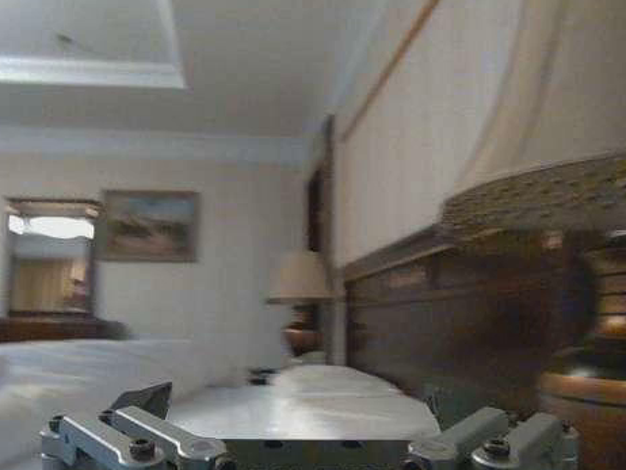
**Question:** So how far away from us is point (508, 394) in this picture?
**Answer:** 115.1 centimeters or so.

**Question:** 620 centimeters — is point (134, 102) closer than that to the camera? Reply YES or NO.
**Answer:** YES

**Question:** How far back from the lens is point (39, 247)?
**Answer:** About 419.9 centimeters from the camera.

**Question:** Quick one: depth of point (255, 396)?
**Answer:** 220.7 centimeters.

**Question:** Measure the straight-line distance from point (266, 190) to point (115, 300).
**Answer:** Roughly 156.8 centimeters.

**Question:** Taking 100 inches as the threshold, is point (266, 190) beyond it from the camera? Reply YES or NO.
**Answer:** YES

